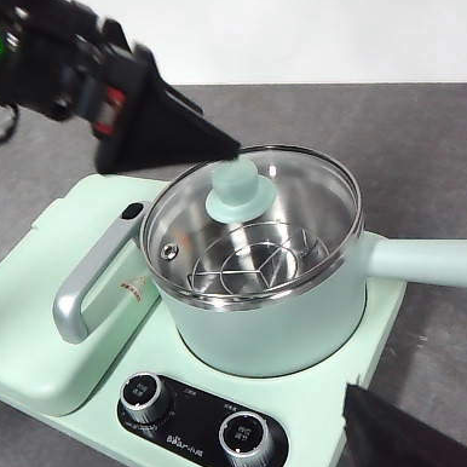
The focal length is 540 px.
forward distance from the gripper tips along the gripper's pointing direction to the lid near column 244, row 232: 0.265 m
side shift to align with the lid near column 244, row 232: 0.062 m right
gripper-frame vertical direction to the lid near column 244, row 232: down
